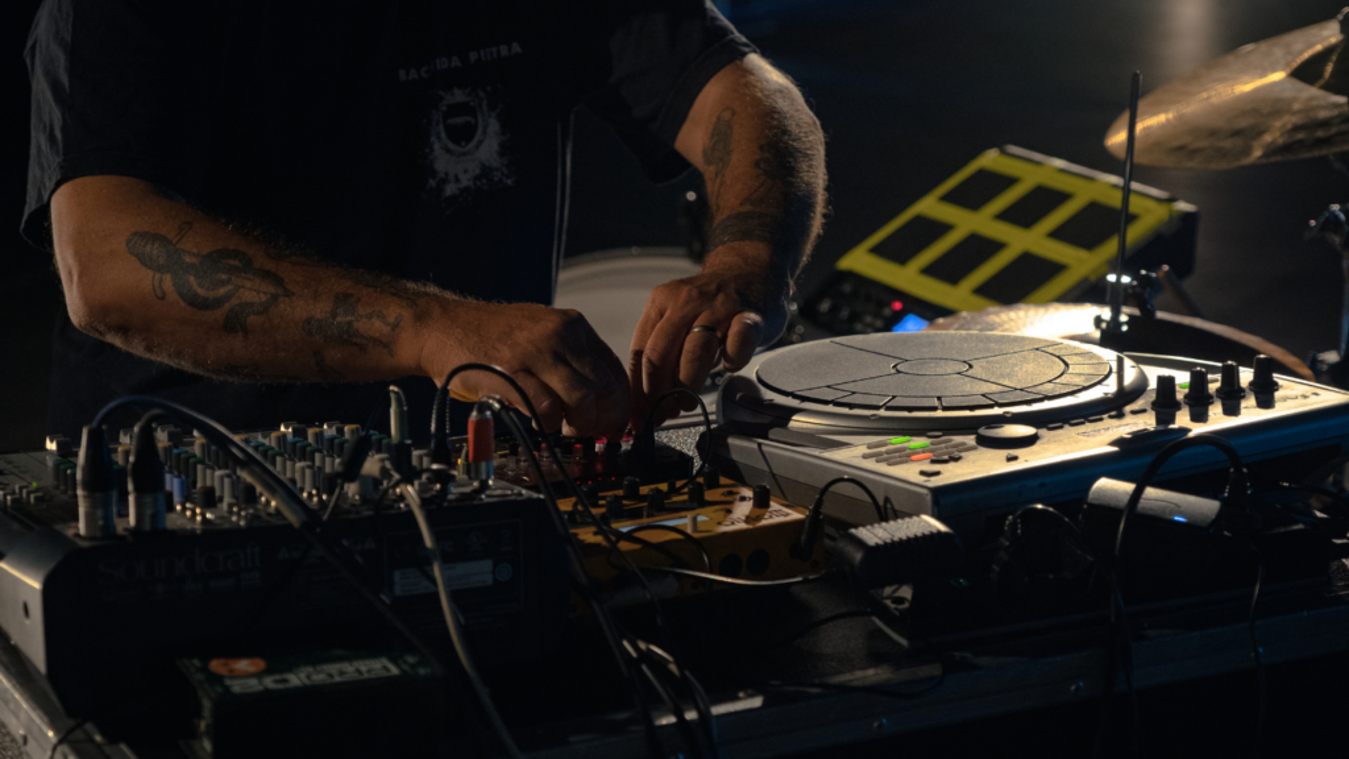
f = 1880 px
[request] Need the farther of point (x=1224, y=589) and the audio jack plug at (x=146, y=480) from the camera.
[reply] Point (x=1224, y=589).
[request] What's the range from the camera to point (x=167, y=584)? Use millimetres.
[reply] 1069 mm.
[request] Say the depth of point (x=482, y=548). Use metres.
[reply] 1.133 m.
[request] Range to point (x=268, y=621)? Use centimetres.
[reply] 109.3 cm.
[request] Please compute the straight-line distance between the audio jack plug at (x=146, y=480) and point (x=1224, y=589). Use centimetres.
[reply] 69.6 cm.
